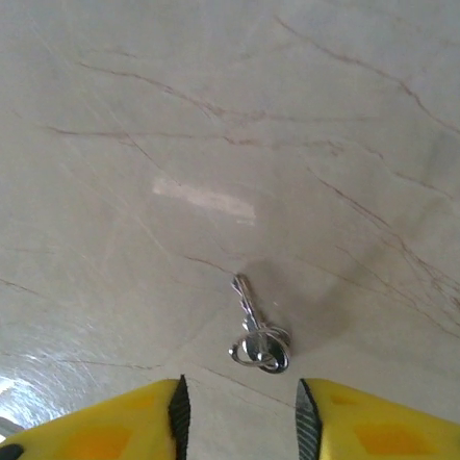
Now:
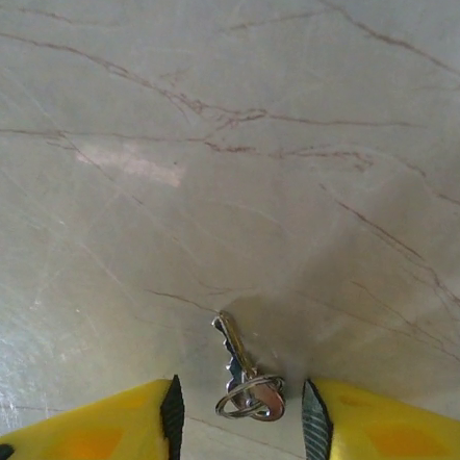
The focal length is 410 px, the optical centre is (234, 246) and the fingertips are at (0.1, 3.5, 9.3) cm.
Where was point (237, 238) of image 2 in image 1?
[249, 212]
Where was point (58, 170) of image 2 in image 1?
[124, 161]
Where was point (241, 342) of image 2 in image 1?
[254, 301]
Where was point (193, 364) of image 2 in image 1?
[217, 322]
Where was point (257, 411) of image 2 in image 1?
[267, 364]
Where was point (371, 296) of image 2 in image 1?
[352, 259]
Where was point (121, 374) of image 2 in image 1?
[163, 331]
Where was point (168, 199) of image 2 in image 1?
[198, 182]
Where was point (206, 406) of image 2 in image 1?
[228, 361]
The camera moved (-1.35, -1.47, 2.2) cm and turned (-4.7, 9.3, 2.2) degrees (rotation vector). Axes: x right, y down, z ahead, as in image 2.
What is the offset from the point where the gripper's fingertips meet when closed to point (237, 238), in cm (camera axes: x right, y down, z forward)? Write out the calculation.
In image 1: (249, 212)
Lens distortion: small
With the camera's turn undone = (249, 212) rotated by (4.7, -9.3, -2.2) degrees = (180, 178)
Disparity in y = 178 - 238 = -60 px
Pixels from centre = 178 - 246 = -68 px
Depth = (focal length × move down - pixels from centre × move ahead) / disparity = (410 × (-1.47) - (-68) × 2.2) / (-60) = (-602.7 - (-149.6)) / (-60) = -453.1 / (-60) = 7.6 cm
Right of the camera = (x - centre x) × depth / focal length = (237 - 234) × 7.6 / 410 = 0.1 cm
Down from the camera = (y - centre y) × depth / focal length = (238 - 246) × 7.6 / 410 = -0.1 cm
Offset = (right, down, depth) - fingertips = (0.1, -0.1, 7.6) - (0.1, 3.5, 9.3) = (0.0, -3.6, -1.7) cm
If I closed now, would that point be between the fingertips? no
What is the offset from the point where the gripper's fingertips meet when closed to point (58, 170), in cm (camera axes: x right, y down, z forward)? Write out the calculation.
In image 1: (124, 161)
Lens distortion: small
With the camera's turn undone = (124, 161) rotated by (4.7, -9.3, -2.2) degrees = (41, 125)
Disparity in y = 125 - 170 = -45 px
Pixels from centre = 125 - 246 = -121 px
Depth = (focal length × move down - pixels from centre × move ahead) / disparity = (410 × (-1.47) - (-121) × 2.2) / (-45) = (-602.7 - (-266.2)) / (-45) = -336.5 / (-45) = 7.5 cm
Right of the camera = (x - centre x) × depth / focal length = (58 - 234) × 7.5 / 410 = -3.2 cm
Down from the camera = (y - centre y) × depth / focal length = (170 - 246) × 7.5 / 410 = -1.4 cm
Offset = (right, down, depth) - fingertips = (-3.2, -1.4, 7.5) - (0.1, 3.5, 9.3) = (-3.3, -4.9, -1.8) cm
If I closed now, would that point be between the fingertips? no
